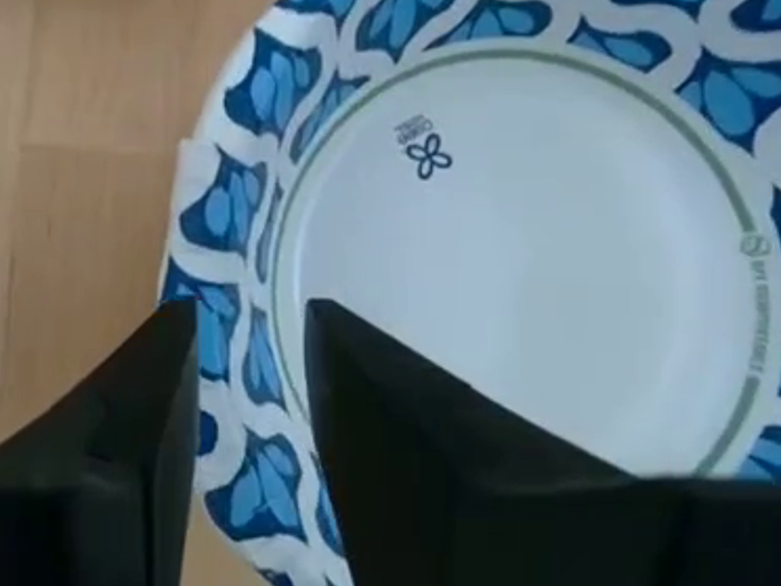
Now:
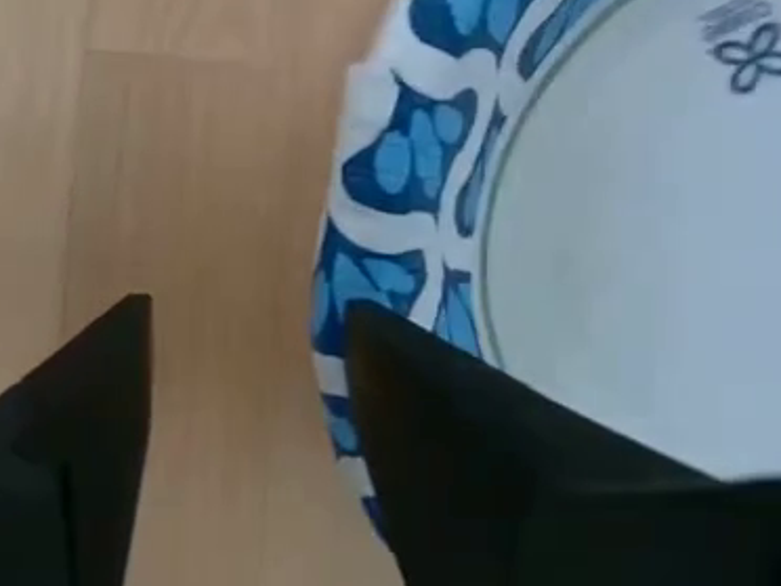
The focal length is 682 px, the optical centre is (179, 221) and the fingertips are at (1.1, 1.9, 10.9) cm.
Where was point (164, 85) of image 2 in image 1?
[82, 169]
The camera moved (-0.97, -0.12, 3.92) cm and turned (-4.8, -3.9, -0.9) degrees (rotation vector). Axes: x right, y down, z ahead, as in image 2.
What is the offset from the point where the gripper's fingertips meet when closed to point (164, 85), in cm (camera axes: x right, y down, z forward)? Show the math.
Same point in image 1: (82, 169)
Lens distortion: small
Without the rotation = (82, 169) rotated by (4.8, 3.9, 0.9) degrees = (130, 110)
Shift in x = 130 - 164 = -34 px
Pixels from centre = 130 - 179 = -49 px
Depth = (focal length * move right - pixels from centre * move ahead) / shift = (682 * (-0.97) - (-49) * 3.92) / (-34) = (-661.54 - (-192.08)) / (-34) = -469.46 / (-34) = 13.8 cm
Right of the camera = (x - centre x) * depth / focal length = (164 - 179) * 13.8 / 682 = -0.3 cm
Down from the camera = (y - centre y) * depth / focal length = (85 - 221) * 13.8 / 682 = -2.8 cm
From the fingertips = (right, down, depth) - fingertips = (-0.3, -2.8, 13.8) - (1.1, 1.9, 10.9) = (-1.4, -4.7, 2.9) cm
Would closing now pinch that exact spot? no
